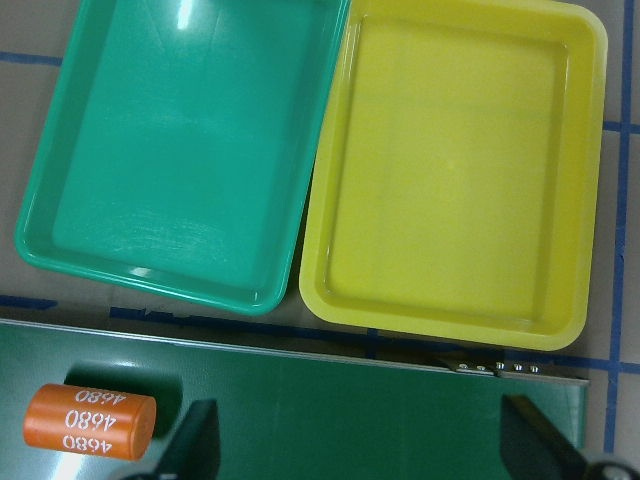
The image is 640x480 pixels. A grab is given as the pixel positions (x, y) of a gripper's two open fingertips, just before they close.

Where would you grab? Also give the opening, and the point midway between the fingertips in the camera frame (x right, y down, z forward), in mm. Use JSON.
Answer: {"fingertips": [[88, 463], [101, 374]], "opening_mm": 68, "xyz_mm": [-176, 138, 358]}

